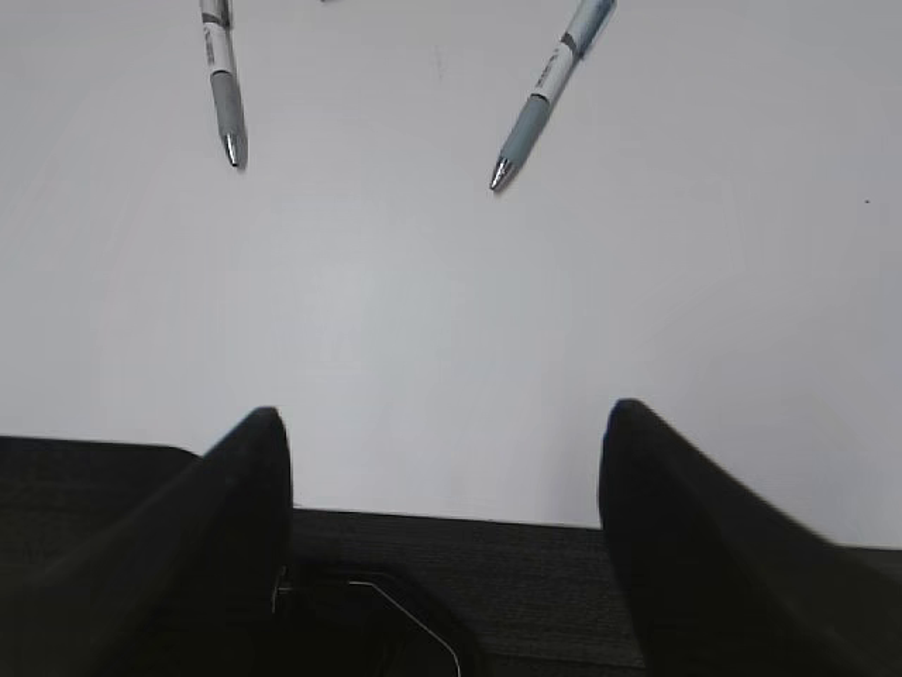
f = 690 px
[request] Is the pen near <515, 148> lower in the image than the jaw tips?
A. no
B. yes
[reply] A
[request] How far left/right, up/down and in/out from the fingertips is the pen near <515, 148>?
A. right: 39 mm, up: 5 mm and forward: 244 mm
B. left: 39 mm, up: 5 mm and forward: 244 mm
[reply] A
